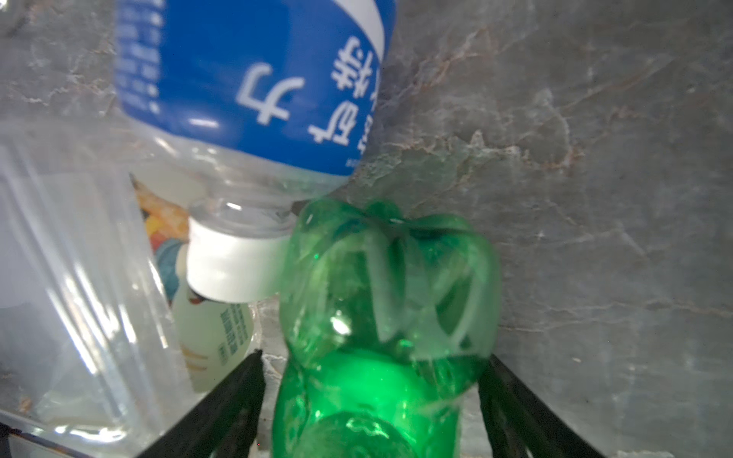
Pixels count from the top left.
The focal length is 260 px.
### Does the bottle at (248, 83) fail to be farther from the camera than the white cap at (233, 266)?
yes

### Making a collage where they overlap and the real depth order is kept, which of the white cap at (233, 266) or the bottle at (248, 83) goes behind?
the white cap

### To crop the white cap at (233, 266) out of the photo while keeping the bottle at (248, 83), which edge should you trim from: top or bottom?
bottom

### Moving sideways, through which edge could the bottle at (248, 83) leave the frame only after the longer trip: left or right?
right

